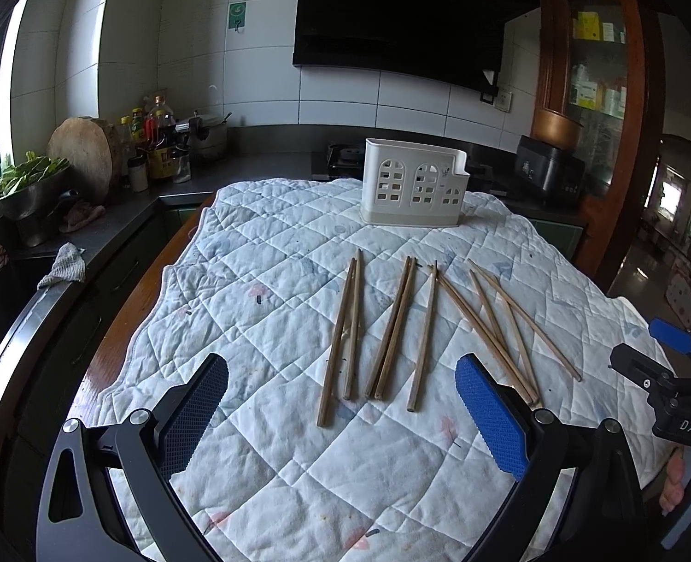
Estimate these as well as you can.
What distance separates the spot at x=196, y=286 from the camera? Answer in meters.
0.32
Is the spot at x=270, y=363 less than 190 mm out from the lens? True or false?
false
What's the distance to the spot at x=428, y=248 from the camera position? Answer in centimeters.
43
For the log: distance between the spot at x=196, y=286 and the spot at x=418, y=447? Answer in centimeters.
30
